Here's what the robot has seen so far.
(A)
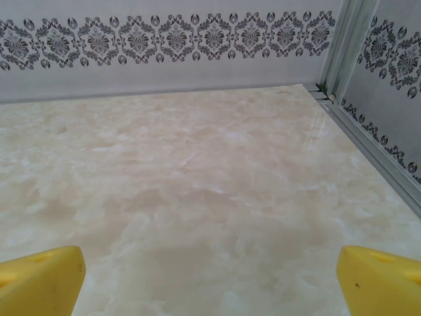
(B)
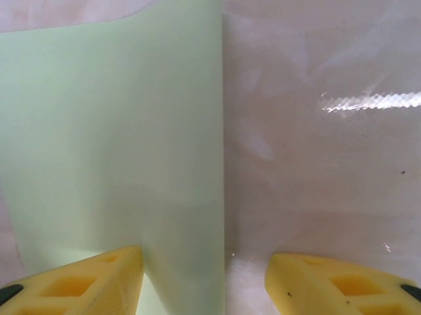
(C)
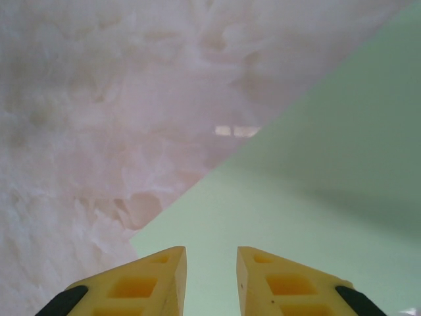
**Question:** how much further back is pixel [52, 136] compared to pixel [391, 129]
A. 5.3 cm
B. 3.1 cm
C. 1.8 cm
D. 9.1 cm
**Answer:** D.

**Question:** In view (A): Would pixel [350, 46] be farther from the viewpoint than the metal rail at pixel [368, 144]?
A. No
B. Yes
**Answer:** B.

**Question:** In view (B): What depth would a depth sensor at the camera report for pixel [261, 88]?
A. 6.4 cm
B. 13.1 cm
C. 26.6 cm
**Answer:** A.

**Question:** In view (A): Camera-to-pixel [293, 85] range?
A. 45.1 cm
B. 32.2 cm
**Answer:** A.

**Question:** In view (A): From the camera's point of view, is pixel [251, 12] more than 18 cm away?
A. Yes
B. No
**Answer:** A.

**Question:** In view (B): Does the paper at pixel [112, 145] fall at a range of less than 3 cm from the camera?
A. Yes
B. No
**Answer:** B.

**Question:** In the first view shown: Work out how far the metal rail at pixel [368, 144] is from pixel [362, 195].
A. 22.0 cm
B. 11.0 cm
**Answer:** B.

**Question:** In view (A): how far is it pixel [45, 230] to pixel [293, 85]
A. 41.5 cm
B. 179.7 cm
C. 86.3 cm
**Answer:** A.

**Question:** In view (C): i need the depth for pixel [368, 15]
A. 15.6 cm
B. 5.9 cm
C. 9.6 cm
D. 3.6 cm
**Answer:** C.

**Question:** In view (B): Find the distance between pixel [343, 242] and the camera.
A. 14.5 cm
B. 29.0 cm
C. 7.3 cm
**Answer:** C.

